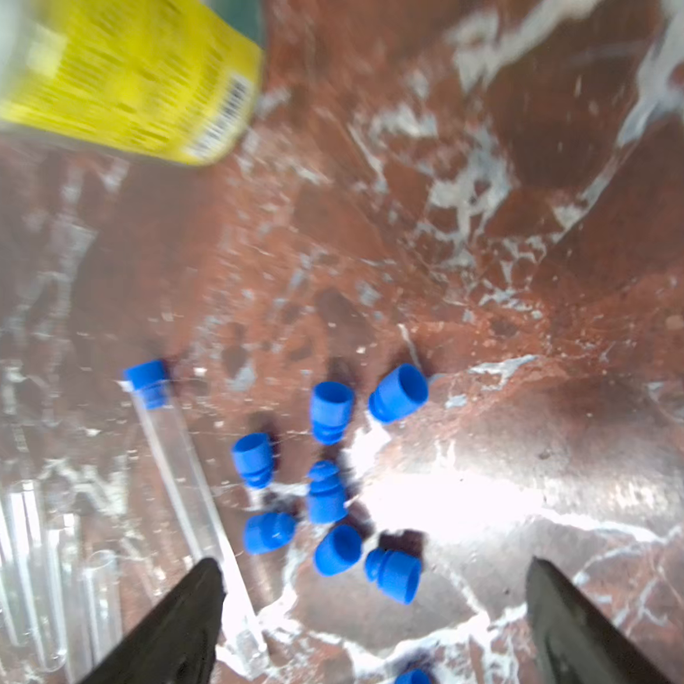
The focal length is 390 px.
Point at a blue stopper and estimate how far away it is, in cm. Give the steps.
Location: (401, 394)
Edge pixels: (372, 414), (423, 377)
Size in pixels = √((423 - 372)² + (414 - 377)²) = 63 px
Real size ≈ 2.3 cm
Distance = focal length × real size / size in pixels = 390 × 2.3 / 63 = 14.2 cm
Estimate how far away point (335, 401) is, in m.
0.144
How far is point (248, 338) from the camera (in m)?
0.171
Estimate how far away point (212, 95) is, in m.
0.128
